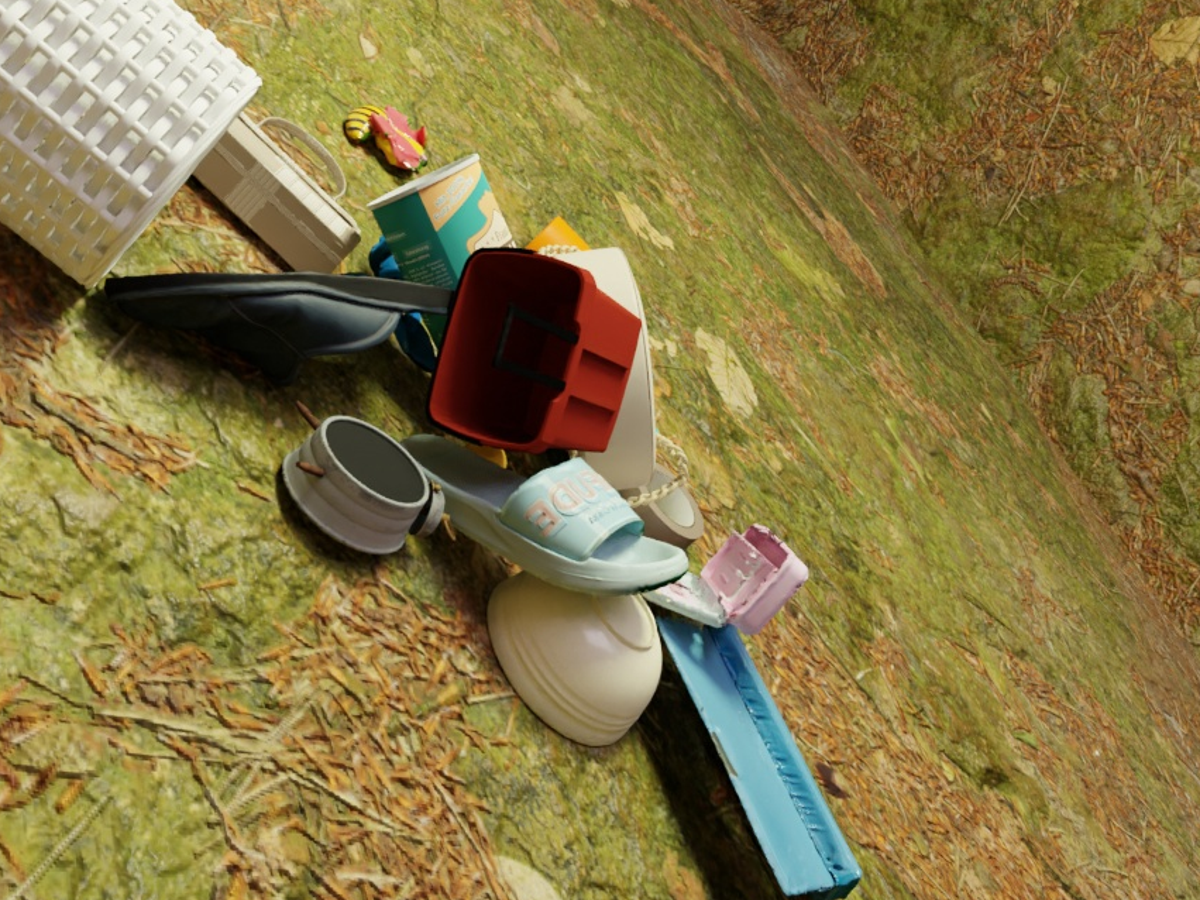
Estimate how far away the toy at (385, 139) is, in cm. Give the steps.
Edges: (349, 113), (426, 162)
Physical size ≈ 9.6 cm
Apparent size = √((426 − 349)² + (162 − 113)²) = 91 px
Focal length ≈ 1290 px
Distance from the camera = focal length × physical size ÷ apparent size = 1290 × 9.6 ÷ 91 = 136.1 cm
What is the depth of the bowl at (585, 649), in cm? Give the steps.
Edges: (492, 648), (662, 648)
Physical size ≈ 13.0 cm
Apparent size = 662 − 492 = 170 px
Distance from the camera = focal length × physical size ÷ apparent size = 1290 × 13.0 ÷ 170 = 98.6 cm
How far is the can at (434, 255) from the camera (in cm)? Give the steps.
Edges: (373, 200), (441, 342)
Physical size ≈ 12.9 cm
Apparent size = √((441 − 373)² + (342 − 200)²) = 157 px
Distance from the camera = focal length × physical size ÷ apparent size = 1290 × 12.9 ÷ 157 = 106.0 cm
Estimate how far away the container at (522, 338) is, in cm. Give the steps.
Edges: (560, 260), (507, 448)
Physical size ≈ 14.3 cm
Apparent size = √((560 − 507)² + (448 − 260)²) = 195 px
Distance from the camera = focal length × physical size ÷ apparent size = 1290 × 14.3 ÷ 195 = 94.6 cm
